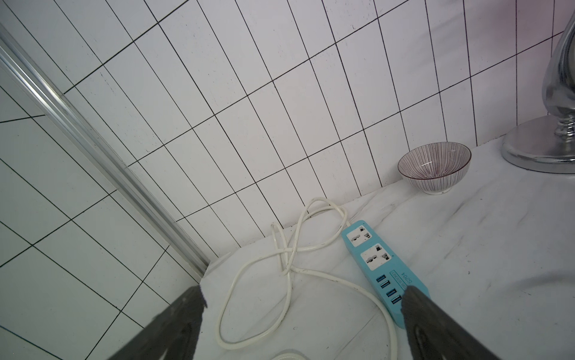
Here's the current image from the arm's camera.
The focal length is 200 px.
<question>Measuring sideways from the power strip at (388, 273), which edge of the frame, left or right, could a ruler reach only in the longest distance?
a) left b) right</question>
<answer>a)</answer>
<question>For someone facing the lens head-on, which arm, right or left, could reach the power strip without crossing their body?
a) left b) right</question>
<answer>a)</answer>
<question>If you read the photo like a line of Hebrew text, does the small ribbed bowl at (434, 166) come before or after the middle?
a) after b) before</question>
<answer>b)</answer>
<question>Is the small ribbed bowl at (434, 166)'s pixel x-coordinate greater than half the image width?
a) no b) yes</question>
<answer>b)</answer>
